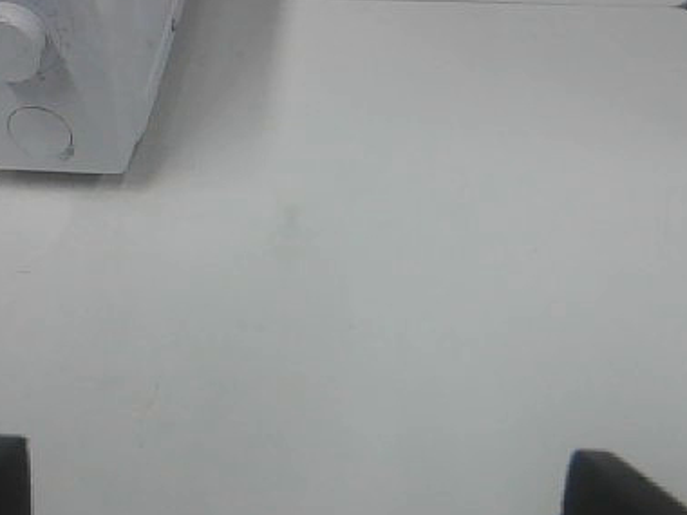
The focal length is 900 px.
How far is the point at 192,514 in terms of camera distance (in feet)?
1.271

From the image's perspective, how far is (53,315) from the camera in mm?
466

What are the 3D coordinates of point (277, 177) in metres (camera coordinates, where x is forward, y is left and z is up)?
(0.548, 0.040, 0.048)

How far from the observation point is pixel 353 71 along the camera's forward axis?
2.065ft

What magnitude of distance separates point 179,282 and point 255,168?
10.2 centimetres

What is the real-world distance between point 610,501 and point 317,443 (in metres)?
0.318

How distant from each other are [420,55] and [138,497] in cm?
38.2

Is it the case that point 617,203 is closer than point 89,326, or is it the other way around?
point 89,326

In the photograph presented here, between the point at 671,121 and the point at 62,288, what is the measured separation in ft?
1.288

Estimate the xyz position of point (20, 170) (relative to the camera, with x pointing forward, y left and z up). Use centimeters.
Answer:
(54.9, 19.8, 5.3)

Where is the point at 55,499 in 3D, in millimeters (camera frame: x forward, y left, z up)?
(392, 127, -106)

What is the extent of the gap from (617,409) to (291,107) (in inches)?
11.39

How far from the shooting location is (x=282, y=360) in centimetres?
44.8

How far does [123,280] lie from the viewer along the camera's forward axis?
0.484 metres

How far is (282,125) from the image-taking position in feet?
1.920

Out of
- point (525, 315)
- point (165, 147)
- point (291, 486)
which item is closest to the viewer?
point (291, 486)

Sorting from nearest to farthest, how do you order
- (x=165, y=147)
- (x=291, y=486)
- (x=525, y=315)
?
(x=291, y=486) → (x=525, y=315) → (x=165, y=147)

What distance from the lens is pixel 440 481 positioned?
40.2 centimetres

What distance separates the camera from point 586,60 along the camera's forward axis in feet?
2.107

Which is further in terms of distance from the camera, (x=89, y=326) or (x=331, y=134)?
(x=331, y=134)

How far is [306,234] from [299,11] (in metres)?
0.242

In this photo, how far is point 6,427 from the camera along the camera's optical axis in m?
0.417

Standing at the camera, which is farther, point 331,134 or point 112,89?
point 331,134
